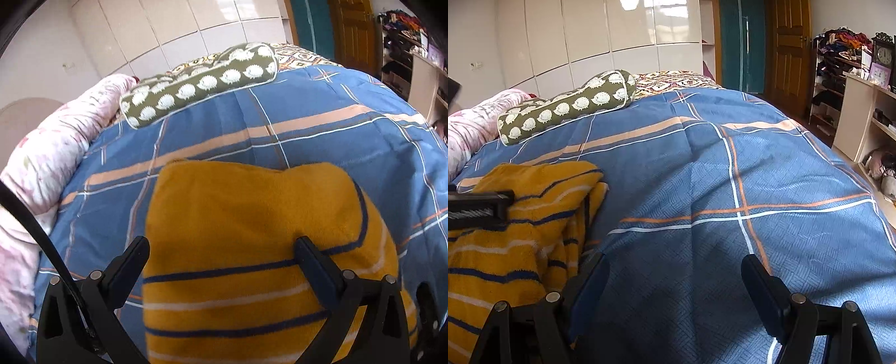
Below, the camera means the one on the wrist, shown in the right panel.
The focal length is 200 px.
Let me know how far beyond the spot at pixel 695,332 the spot at pixel 794,269 sits along the viewing direction. Round it.
3 centimeters
So how far away from us is the garment at 514,238 in this picture?
1: 62 centimeters
2: 33 centimeters
3: 10 centimeters
4: 18 centimeters
3
How far do you reckon the spot at pixel 748,219 is from the spot at pixel 541,265?
1: 16 centimeters
2: 26 centimeters
1
How much distance separates the camera from the spot at pixel 551,162?
1: 31 centimeters
2: 15 centimeters
3: 7 centimeters
1
